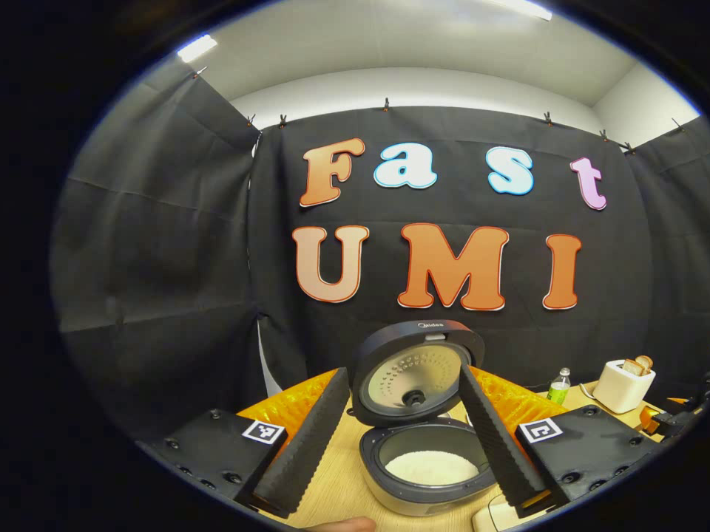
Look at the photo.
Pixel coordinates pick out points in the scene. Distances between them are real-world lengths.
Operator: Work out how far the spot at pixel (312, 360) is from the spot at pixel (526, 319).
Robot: About 34.8 inches.
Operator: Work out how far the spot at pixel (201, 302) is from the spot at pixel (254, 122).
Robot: About 44.4 inches.
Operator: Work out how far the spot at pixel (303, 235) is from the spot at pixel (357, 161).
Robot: About 15.6 inches.
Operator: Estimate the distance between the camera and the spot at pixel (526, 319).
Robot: About 24.3 inches.
